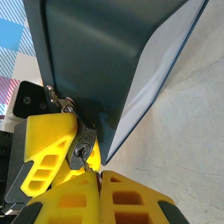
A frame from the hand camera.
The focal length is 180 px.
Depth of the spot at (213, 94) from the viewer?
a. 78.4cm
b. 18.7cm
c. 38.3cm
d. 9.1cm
b

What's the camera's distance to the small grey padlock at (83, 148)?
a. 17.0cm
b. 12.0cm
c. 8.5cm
b

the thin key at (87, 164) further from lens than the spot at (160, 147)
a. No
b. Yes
a

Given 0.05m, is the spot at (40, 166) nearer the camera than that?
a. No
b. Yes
a

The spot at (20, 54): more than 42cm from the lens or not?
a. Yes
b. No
a

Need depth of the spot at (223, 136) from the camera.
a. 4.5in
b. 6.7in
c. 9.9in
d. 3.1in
b

